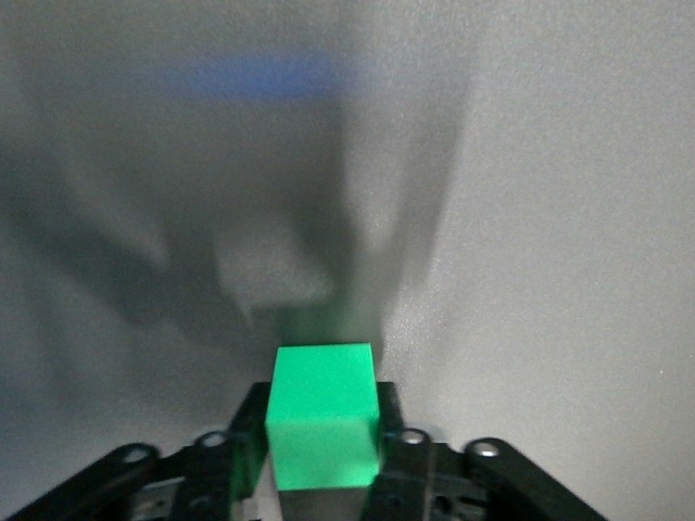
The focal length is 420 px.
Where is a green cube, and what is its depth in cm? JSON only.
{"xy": [321, 420], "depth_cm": 12.5}
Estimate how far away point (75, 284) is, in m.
0.14
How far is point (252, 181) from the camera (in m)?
0.13
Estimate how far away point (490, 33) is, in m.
0.11
